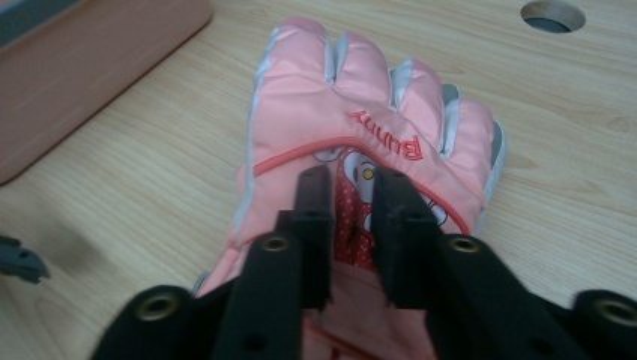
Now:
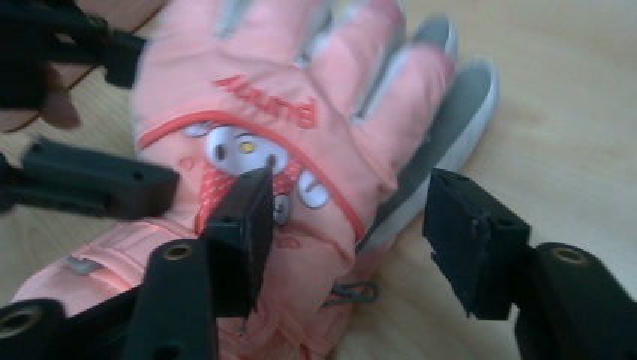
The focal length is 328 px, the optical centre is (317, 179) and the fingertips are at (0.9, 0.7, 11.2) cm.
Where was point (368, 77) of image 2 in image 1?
[442, 122]
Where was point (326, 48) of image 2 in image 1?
[406, 98]
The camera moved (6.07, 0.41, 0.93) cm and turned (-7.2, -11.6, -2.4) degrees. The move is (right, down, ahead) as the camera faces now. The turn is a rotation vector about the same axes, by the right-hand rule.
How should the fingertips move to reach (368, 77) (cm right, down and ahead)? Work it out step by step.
Same point in image 1: (442, 122)
Lens distortion: small
Corrected for the turn = (442, 122) rotated by (7.2, 11.6, 2.4) degrees = (535, 77)
Disparity in x = 535 − 368 = 167 px
Pixels from centre = 535 − 317 = 218 px
Depth = (focal length × move right − pixels from centre × move ahead) / disparity = (328 × 6.07 − 218 × 0.93) / 167 = (1990.96 − 202.74) / 167 = 1788.22 / 167 = 10.7 cm
Right of the camera = (x − centre x) × depth / focal length = (368 − 317) × 10.7 / 328 = 1.7 cm
Down from the camera = (y − centre y) × depth / focal length = (77 − 179) × 10.7 / 328 = -3.3 cm
From the fingertips = (right, down, depth) − fingertips = (1.7, -3.3, 10.7) − (0.9, 0.7, 11.2) = (0.8, -4.0, -0.5) cm
Would closing now pinch that exact spot? no
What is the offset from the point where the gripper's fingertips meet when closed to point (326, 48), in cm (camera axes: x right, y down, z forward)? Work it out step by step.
Same point in image 1: (406, 98)
Lens distortion: small
Corrected for the turn = (406, 98) rotated by (7.2, 11.6, 2.4) degrees = (493, 49)
Disparity in x = 493 − 326 = 167 px
Pixels from centre = 493 − 317 = 176 px
Depth = (focal length × move right − pixels from centre × move ahead) / disparity = (328 × 6.07 − 176 × 0.93) / 167 = (1990.96 − 163.68) / 167 = 1827.28 / 167 = 10.9 cm
Right of the camera = (x − centre x) × depth / focal length = (326 − 317) × 10.9 / 328 = 0.3 cm
Down from the camera = (y − centre y) × depth / focal length = (48 − 179) × 10.9 / 328 = -4.4 cm
From the fingertips = (right, down, depth) − fingertips = (0.3, -4.4, 10.9) − (0.9, 0.7, 11.2) = (-0.6, -5.1, -0.3) cm
Would closing now pinch that exact spot? no
